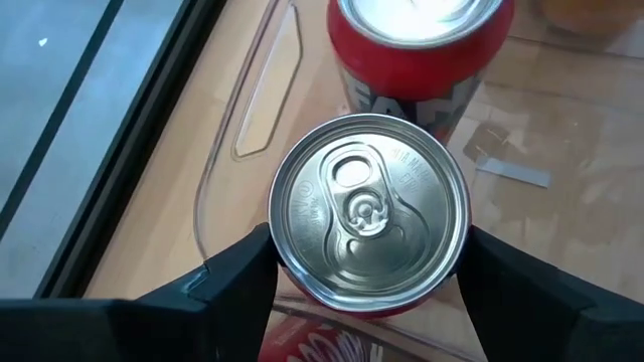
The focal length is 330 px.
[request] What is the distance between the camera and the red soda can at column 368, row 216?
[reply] 8.6 centimeters
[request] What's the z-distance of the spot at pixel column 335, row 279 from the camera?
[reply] 8.5 centimeters
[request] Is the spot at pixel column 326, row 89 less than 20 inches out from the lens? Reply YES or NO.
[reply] YES
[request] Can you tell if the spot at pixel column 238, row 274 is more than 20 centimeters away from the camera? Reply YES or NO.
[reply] NO
